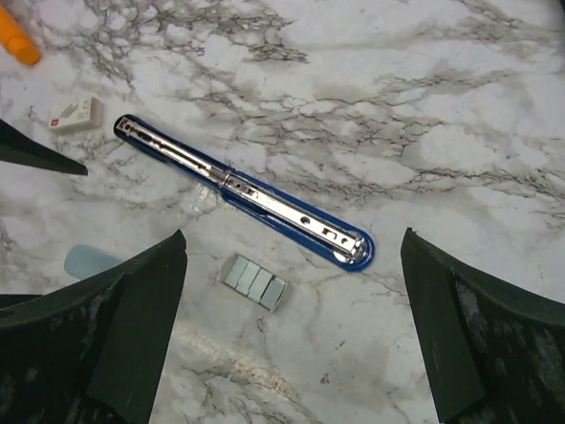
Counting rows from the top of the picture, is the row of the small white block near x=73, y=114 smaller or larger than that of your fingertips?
smaller

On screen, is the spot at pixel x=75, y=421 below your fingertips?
yes

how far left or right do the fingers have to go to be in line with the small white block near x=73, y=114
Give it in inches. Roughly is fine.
10 inches to the left

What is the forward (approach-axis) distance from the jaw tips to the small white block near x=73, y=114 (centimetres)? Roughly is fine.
25 centimetres

